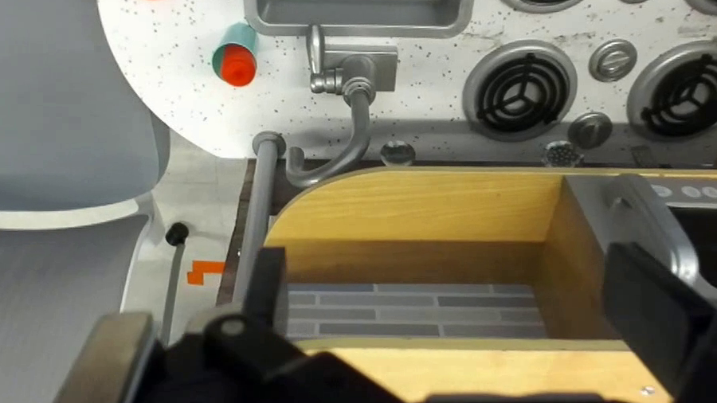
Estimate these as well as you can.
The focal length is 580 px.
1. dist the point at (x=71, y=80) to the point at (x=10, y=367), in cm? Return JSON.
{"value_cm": 38.1}
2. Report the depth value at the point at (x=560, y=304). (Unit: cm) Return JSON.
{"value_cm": 48.8}
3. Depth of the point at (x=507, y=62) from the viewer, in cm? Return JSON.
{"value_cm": 66.9}
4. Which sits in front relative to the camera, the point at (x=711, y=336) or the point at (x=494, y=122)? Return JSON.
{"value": "point at (x=711, y=336)"}
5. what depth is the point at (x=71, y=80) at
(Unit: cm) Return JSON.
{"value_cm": 79.5}
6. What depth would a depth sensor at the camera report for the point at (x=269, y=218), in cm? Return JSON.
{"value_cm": 61.6}
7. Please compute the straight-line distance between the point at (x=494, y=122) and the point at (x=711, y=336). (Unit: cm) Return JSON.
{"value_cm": 62.4}
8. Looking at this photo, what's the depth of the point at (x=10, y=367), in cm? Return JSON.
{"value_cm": 70.1}
